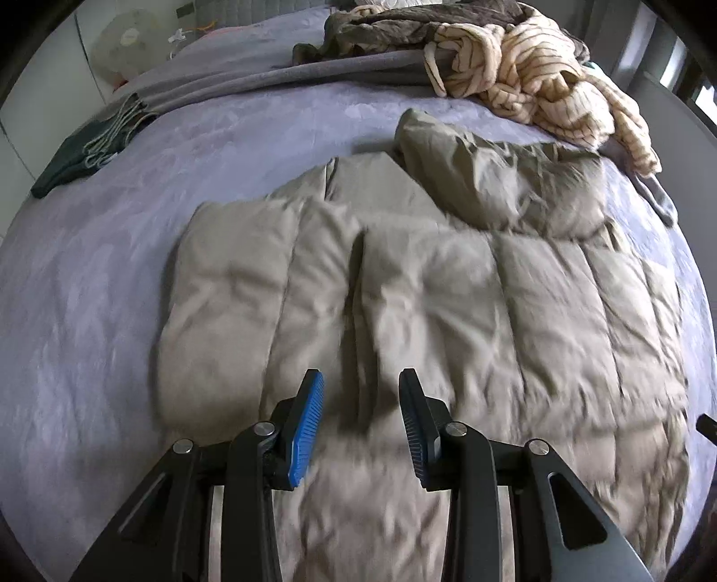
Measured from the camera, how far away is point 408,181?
0.675 feet

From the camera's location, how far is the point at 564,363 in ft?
0.45

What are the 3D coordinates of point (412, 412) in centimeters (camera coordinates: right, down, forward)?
(1.7, 3.6, 8.7)

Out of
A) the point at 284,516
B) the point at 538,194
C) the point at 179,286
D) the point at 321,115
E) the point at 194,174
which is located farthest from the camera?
the point at 321,115

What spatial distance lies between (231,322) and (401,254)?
11.2 cm

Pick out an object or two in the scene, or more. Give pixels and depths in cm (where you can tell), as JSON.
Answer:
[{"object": "beige quilted jacket", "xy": [448, 286], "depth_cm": 16.2}, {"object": "purple blanket", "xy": [90, 278]}, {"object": "white fan", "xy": [123, 43]}, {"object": "striped cream garment", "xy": [537, 75]}, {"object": "grey cloth", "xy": [268, 80], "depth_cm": 34.3}]

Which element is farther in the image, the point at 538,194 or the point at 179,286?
the point at 538,194

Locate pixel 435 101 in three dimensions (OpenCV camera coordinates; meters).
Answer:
(0.123, -0.338, 0.353)

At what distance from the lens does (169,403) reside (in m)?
0.14

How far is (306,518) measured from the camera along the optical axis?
0.394ft

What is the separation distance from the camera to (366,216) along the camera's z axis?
18.7 centimetres

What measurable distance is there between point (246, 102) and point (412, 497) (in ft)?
1.75

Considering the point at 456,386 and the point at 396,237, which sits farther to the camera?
the point at 396,237

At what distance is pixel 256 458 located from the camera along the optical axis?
62 mm

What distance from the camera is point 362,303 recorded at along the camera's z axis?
158mm

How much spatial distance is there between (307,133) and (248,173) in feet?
0.30

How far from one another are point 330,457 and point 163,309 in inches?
7.10

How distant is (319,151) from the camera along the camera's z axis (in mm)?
268
